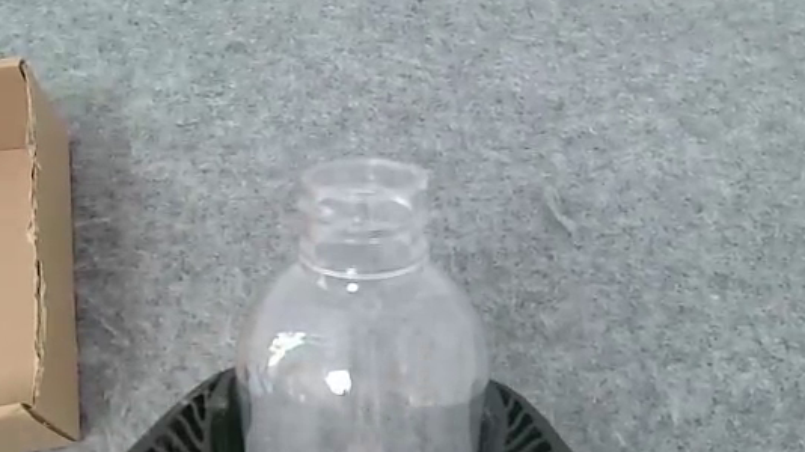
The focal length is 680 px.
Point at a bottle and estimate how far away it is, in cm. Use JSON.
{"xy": [321, 412], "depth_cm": 12.1}
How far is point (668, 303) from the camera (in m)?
0.294
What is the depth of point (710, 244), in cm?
30.5
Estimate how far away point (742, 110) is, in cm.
33.8
